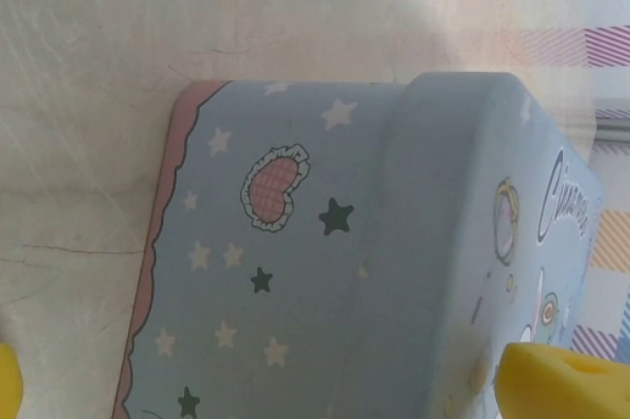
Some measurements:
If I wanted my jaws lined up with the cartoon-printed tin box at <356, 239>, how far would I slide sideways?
1.7cm right.
